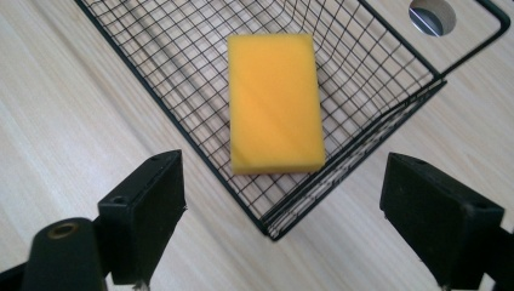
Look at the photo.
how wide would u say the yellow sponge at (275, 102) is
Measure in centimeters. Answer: about 6.8 centimeters
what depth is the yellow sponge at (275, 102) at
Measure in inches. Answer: about 7.9 inches
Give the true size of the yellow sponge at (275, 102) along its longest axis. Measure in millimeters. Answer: about 112 millimeters
